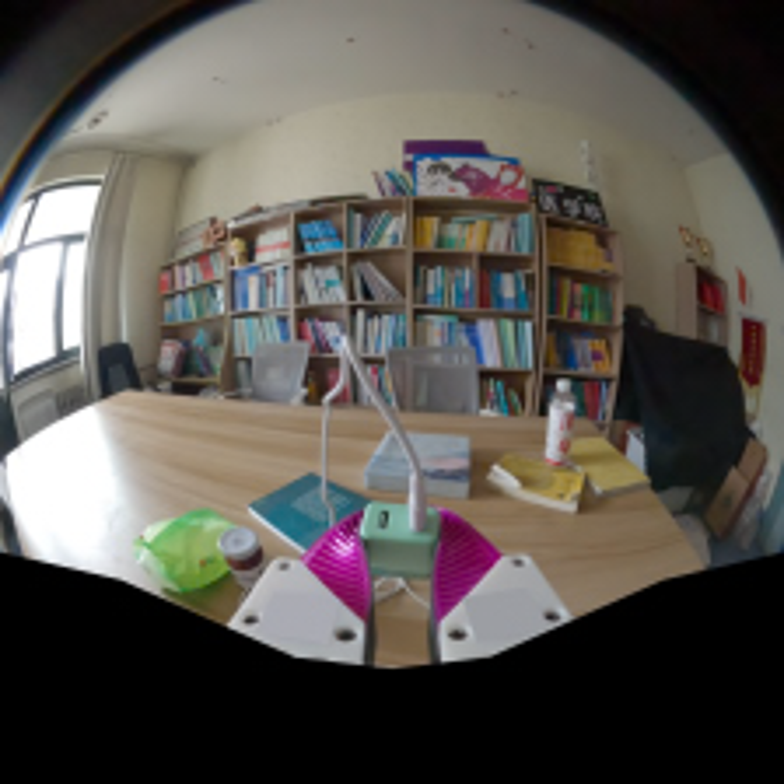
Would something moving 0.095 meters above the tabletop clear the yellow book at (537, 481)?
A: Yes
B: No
A
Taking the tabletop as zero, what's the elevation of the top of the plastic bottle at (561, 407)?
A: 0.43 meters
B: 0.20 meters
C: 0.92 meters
B
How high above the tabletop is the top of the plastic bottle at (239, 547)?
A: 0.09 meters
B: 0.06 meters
A
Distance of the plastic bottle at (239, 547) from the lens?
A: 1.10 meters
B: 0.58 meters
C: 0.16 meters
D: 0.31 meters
D
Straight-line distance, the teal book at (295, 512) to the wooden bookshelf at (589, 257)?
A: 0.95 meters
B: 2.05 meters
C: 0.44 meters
B
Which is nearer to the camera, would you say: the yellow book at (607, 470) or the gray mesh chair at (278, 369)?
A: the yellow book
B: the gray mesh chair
A
